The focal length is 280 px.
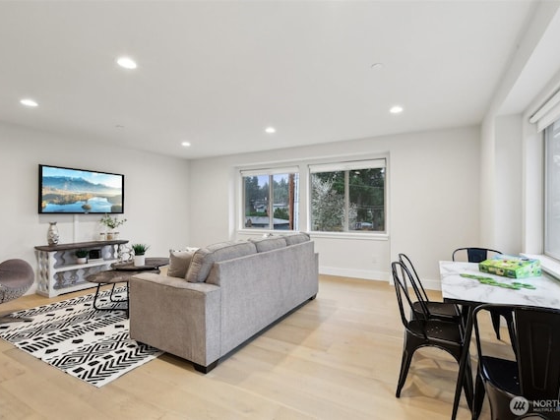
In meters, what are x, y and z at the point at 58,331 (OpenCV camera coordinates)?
(-2.16, 1.19, 2.82)

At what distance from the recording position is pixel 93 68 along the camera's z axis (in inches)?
97.5

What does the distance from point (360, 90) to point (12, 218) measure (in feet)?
15.9

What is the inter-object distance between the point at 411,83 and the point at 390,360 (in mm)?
2484

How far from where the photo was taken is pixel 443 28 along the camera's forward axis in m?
1.89

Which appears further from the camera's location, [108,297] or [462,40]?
[108,297]

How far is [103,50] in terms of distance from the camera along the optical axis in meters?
2.21

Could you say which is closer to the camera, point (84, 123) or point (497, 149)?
point (497, 149)

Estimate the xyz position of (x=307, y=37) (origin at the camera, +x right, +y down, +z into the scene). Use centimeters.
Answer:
(20, -122, 201)

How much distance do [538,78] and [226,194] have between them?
5.29m

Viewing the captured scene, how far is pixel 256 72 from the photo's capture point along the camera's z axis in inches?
99.2

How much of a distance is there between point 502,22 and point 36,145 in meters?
5.58

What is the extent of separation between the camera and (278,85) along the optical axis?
2.77m

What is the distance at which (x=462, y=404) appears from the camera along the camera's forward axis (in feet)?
5.75

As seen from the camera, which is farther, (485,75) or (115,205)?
(115,205)

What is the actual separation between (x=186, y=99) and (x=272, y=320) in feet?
8.28

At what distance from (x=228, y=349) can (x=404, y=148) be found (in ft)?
12.7

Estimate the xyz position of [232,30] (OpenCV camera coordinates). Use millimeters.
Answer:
(-318, -1219, 1937)

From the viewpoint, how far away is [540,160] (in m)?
2.70

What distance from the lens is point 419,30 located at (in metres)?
1.92

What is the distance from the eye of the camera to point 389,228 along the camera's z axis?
4.81 m

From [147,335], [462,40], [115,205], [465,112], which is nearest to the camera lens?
[462,40]

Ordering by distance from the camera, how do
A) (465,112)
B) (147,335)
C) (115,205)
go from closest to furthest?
(147,335) → (465,112) → (115,205)
